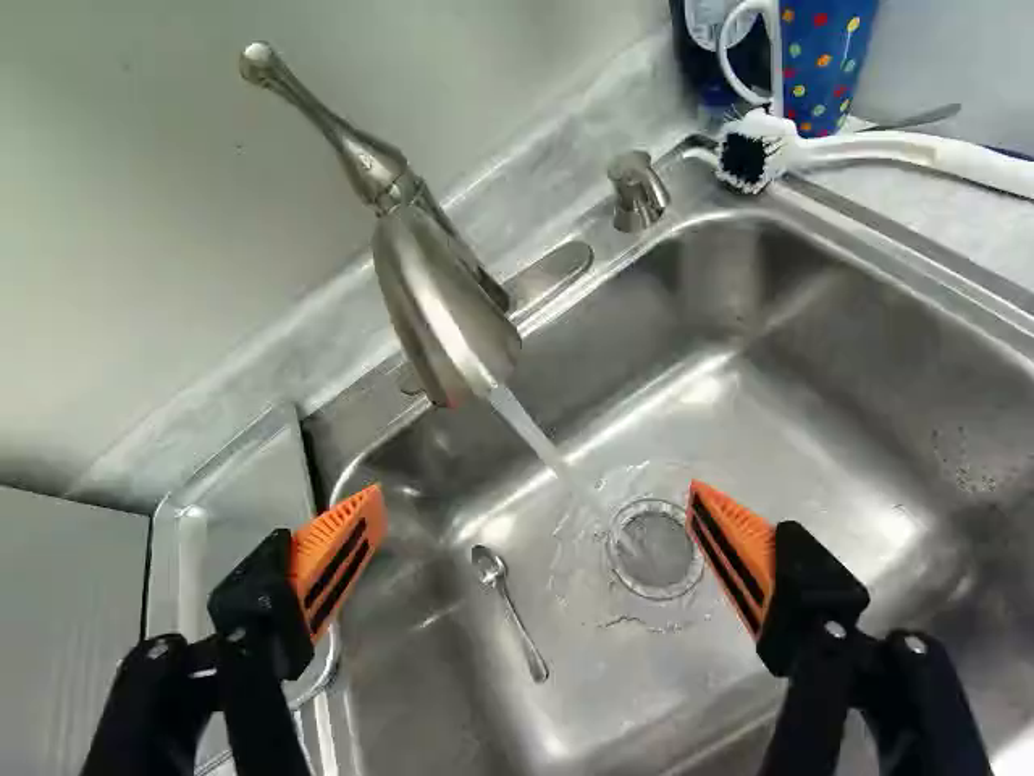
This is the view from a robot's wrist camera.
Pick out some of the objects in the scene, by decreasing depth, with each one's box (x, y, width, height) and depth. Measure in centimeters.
- metal spoon: [470, 545, 79, 137], 50.1 cm
- sink drain strainer: [606, 498, 97, 102], 45.6 cm
- clear plastic tray: [147, 404, 192, 369], 44.6 cm
- stainless steel sink: [302, 150, 732, 626], 42.9 cm
- silver faucet: [607, 150, 63, 83], 37.9 cm
- dark blue bottle: [669, 0, 102, 108], 34.4 cm
- white dish brush: [716, 108, 318, 92], 33.2 cm
- blue polka dot cup: [717, 0, 160, 137], 29.4 cm
- silver faucet: [239, 42, 281, 364], 15.9 cm

